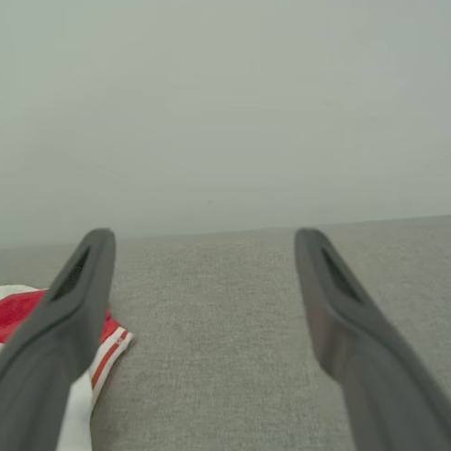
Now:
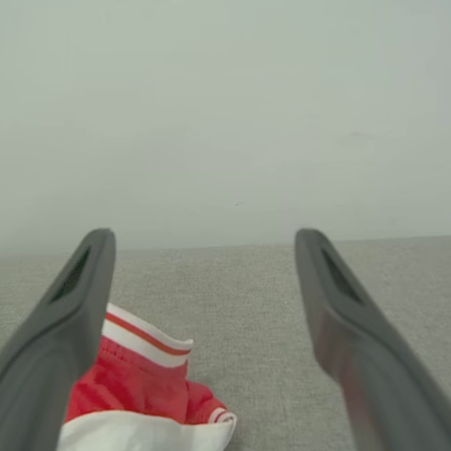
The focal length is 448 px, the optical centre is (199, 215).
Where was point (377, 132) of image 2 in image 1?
[391, 115]
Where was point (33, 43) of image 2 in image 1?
[52, 40]
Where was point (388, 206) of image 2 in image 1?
[403, 188]
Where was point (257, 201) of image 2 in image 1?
[274, 187]
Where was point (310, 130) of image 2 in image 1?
[325, 115]
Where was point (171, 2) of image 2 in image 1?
out of view
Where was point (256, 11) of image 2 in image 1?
out of view
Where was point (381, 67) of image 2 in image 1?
[393, 50]
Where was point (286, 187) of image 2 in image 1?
[301, 173]
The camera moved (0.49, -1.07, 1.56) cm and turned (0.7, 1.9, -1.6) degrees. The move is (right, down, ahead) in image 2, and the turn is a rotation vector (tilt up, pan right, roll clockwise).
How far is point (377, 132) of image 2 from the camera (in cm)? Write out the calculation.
In image 1: (391, 115)
Lens distortion: small
With the camera's turn undone = (391, 115) rotated by (-0.7, -1.9, 1.6) degrees = (376, 127)
Disparity in y = 127 − 132 = -5 px, too small to triangulate
Depth ≈ 60.0 cm
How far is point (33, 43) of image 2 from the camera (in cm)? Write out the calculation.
In image 1: (52, 40)
Lens distortion: small
With the camera's turn undone = (52, 40) rotated by (-0.7, -1.9, 1.6) degrees = (41, 40)
Disparity in x = 41 − 33 = 8 px, too small to triangulate
Depth ≈ 58.6 cm
